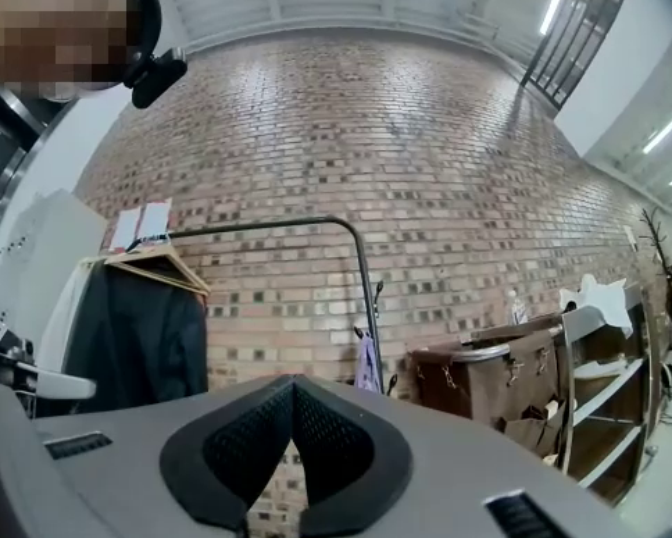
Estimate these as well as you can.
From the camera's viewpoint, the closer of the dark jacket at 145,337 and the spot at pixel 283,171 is the dark jacket at 145,337.
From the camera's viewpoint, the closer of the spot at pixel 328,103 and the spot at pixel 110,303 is the spot at pixel 110,303.
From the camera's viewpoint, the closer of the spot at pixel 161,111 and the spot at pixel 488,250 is the spot at pixel 488,250.
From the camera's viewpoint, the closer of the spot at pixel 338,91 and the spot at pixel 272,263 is the spot at pixel 272,263.
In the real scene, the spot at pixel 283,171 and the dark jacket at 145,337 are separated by 1.103 meters, point to point.
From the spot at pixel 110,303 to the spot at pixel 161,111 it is 2.303 meters.
